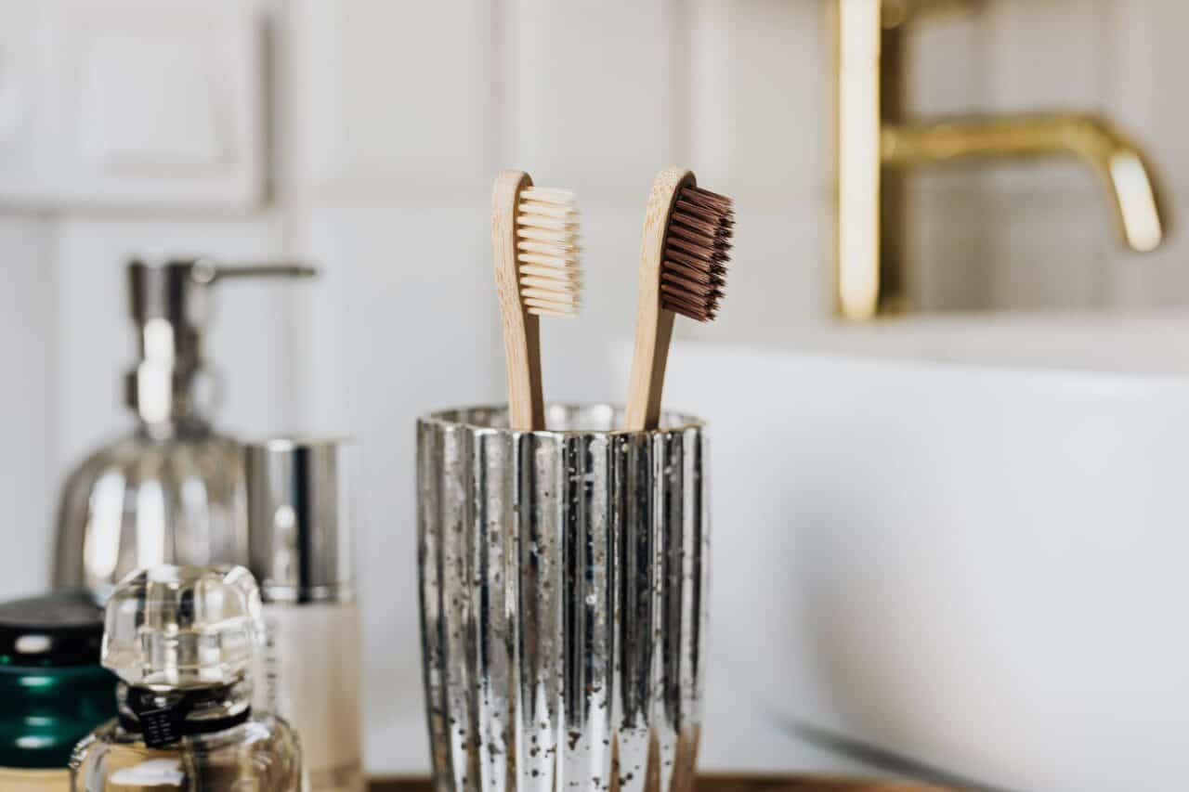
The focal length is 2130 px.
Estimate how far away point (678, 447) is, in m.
0.454
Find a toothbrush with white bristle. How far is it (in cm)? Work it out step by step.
Pixel: (531, 279)
Edges: (527, 430), (531, 180)
Size in pixels = sqrt((531 - 527)^2 + (430 - 180)^2) = 250 px
Physical size: about 5.2 cm
Distance from the camera = focal length * physical size / size in pixels = 2130 * 5.2 / 250 = 44.3 cm
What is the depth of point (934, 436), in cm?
49.3
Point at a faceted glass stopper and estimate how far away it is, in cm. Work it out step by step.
Pixel: (183, 626)
Edges: (104, 639), (262, 614)
Size in pixels = sqrt((262 - 104)^2 + (639 - 614)^2) = 160 px
Physical size: about 3.3 cm
Distance from the camera = focal length * physical size / size in pixels = 2130 * 3.3 / 160 = 43.9 cm
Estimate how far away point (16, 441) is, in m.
0.670
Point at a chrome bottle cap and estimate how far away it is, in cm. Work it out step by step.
Pixel: (300, 519)
Edges: (293, 437), (308, 602)
Size in pixels = sqrt((308 - 293)^2 + (602 - 437)^2) = 166 px
Physical size: about 4.1 cm
Distance from the camera = focal length * physical size / size in pixels = 2130 * 4.1 / 166 = 52.6 cm
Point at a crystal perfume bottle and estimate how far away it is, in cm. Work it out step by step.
Pixel: (187, 690)
Edges: (182, 566), (189, 790)
Size in pixels = sqrt((189 - 182)^2 + (790 - 566)^2) = 224 px
Physical size: about 4.7 cm
Distance from the camera = focal length * physical size / size in pixels = 2130 * 4.7 / 224 = 44.7 cm
